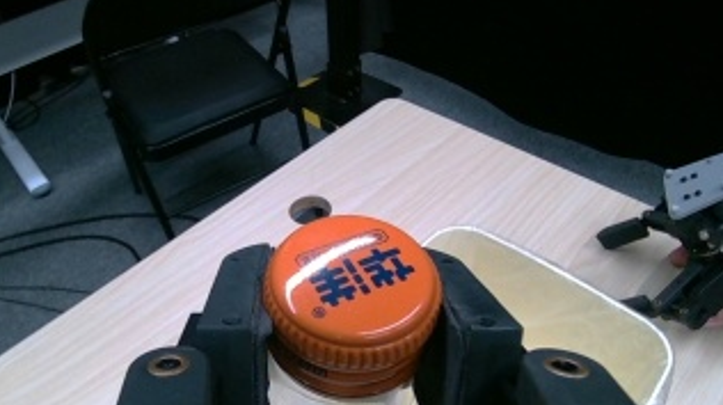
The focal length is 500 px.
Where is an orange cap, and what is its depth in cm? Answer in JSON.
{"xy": [353, 287], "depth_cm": 8.5}
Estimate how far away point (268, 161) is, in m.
1.680
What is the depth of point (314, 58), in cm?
212.8
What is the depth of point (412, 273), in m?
0.086
